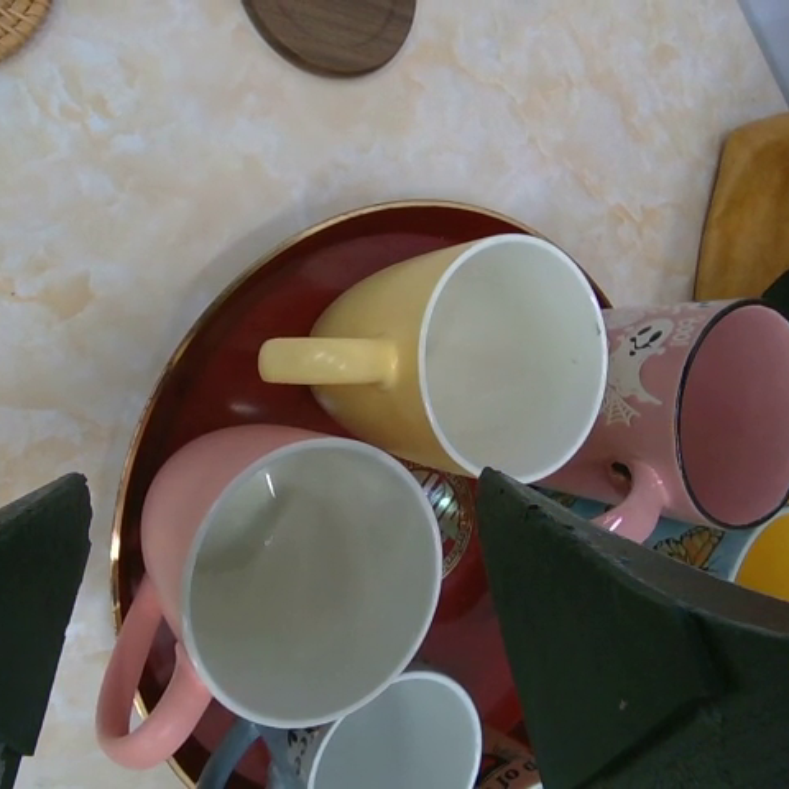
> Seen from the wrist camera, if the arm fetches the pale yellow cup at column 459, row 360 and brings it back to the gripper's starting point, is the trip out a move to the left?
no
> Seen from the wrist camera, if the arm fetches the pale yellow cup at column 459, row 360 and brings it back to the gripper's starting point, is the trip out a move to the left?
no
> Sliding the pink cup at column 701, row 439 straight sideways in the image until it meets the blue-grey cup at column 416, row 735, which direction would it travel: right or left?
left
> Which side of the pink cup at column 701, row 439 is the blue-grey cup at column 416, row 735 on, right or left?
left
